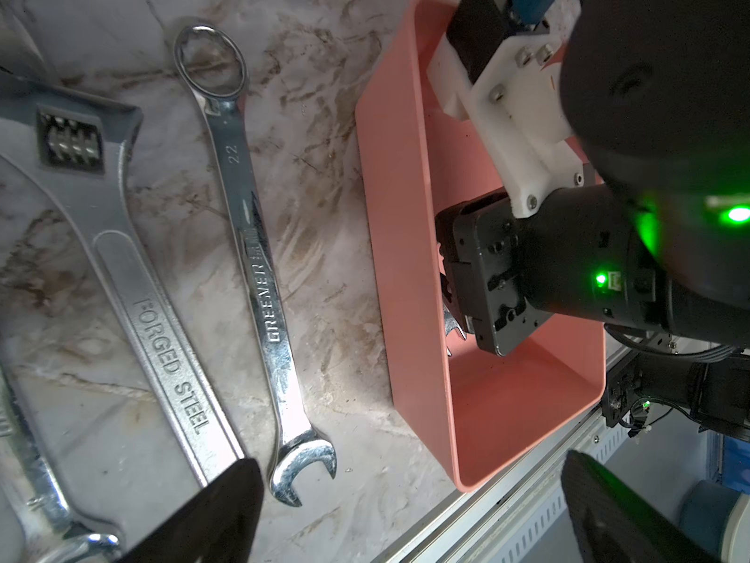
Input: In the end effector's frame, where vertically is the large silver adjustable wrench located at (63, 536) compared with the gripper's line of pointing in millimetres? A rough figure will do. Write numbers in words.
Output: Seventy-seven millimetres down
Input: how far forward must the claw go to be level with the salmon-pink storage box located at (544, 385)
Report lengths in millimetres. A rough figure will do. Write numbers in words.
Output: One hundred thirty-seven millimetres
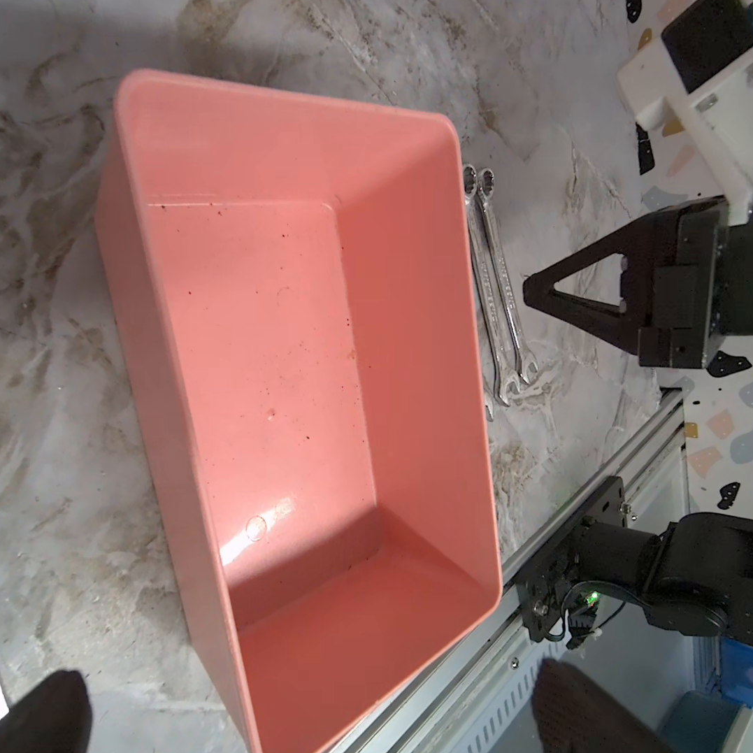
Input: In the end effector's frame, where vertically is the salmon-pink storage box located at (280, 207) compared with the gripper's line of pointing in millimetres? A rough figure will do. Write numbers in words.
Output: Seventy millimetres up
Input: how far forward must the claw go to be level with the salmon-pink storage box
Report lengths in millimetres. A rough figure will do. Write numbers in words.
Output: Two hundred thirteen millimetres
